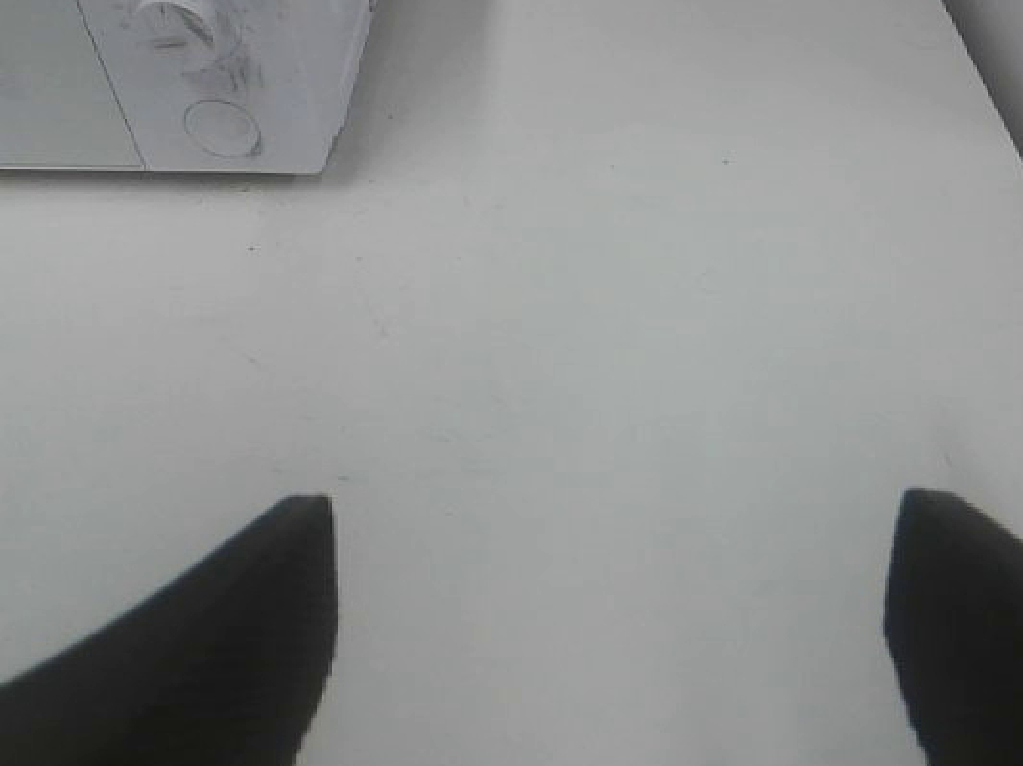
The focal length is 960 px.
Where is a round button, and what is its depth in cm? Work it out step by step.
Pixel: (219, 127)
Edges: (185, 128), (258, 128)
Span in the image = 258 - 185 = 73 px
Real span ~ 3.6 cm
Distance from the camera = focal length * real span / span in the image = 960 * 3.6 / 73 = 47.3 cm
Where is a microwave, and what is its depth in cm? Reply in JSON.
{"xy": [185, 23], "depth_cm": 42.6}
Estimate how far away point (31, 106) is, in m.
0.478
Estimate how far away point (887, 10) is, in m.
0.682
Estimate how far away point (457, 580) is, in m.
0.380
